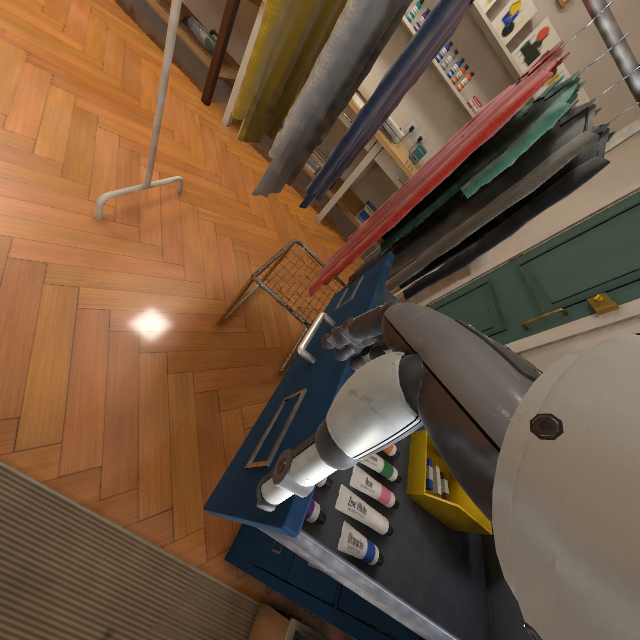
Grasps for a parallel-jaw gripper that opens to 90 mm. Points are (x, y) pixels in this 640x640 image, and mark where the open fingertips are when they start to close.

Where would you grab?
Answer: [[365, 532], [371, 503]]

